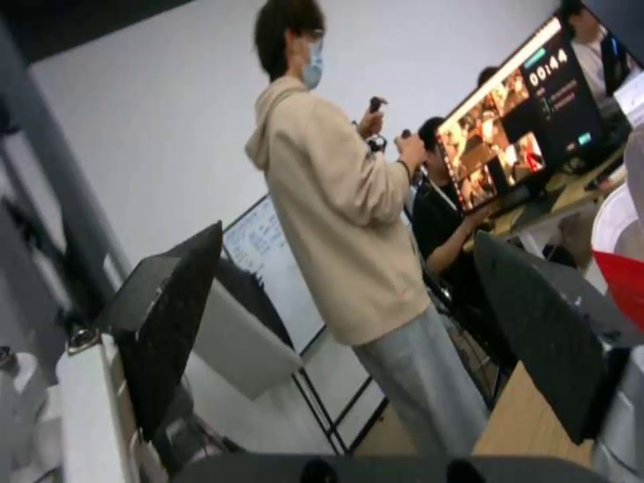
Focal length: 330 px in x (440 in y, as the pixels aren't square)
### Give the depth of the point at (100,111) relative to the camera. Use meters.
That's 2.562 m.

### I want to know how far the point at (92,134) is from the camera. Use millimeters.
2511 mm, roughly.

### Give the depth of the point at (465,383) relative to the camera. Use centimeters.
101.0 cm, roughly.

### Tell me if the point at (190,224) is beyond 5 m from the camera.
No.

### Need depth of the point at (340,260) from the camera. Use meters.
Roughly 0.981 m from the viewpoint.

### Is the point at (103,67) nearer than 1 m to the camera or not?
No.

